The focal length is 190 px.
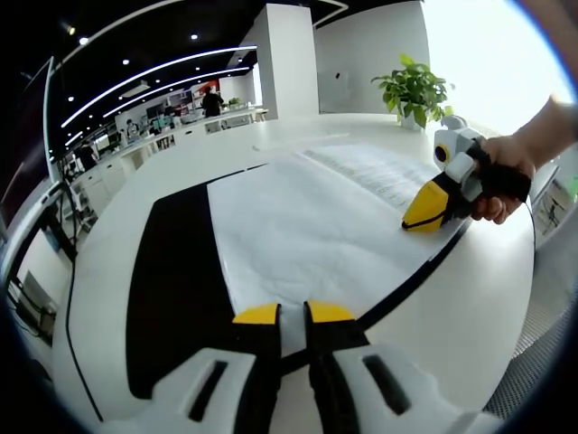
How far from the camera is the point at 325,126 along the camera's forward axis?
677mm

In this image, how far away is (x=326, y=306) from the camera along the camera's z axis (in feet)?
0.324

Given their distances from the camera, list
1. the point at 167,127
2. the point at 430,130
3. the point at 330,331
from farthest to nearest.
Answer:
the point at 167,127 > the point at 430,130 > the point at 330,331

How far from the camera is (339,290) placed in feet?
0.413

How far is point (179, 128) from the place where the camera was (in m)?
2.001

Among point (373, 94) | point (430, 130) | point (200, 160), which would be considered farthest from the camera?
point (373, 94)

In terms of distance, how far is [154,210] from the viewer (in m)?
0.262

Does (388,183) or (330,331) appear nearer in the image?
(330,331)

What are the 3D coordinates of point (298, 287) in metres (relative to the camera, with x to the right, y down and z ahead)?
(0.005, 0.052, 0.132)

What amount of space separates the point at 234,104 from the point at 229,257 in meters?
5.041

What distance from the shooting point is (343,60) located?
7.716 feet

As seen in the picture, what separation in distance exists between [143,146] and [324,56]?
341.1 cm

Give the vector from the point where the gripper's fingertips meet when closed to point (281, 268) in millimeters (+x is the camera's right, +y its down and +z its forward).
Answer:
(-12, -17, 34)

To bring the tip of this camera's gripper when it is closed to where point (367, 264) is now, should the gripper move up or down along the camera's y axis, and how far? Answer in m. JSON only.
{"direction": "up", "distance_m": 0.021}

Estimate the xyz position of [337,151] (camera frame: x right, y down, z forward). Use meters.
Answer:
(0.090, -0.129, 0.352)

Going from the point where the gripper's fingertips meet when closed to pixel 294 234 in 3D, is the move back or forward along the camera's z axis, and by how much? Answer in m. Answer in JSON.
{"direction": "forward", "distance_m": 0.065}

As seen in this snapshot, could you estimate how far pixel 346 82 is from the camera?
2537mm

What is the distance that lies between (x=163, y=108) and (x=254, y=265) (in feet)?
19.706

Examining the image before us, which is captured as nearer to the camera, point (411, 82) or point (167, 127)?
point (411, 82)

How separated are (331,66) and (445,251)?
3.763m

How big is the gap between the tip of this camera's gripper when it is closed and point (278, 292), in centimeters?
2.0

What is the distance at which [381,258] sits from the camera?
141 mm

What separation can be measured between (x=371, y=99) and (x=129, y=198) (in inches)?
121.74

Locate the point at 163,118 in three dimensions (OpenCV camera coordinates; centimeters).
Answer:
(-360.7, -275.2, 392.8)

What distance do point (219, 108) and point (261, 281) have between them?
474.6 cm

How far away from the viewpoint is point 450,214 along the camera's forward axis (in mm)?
138
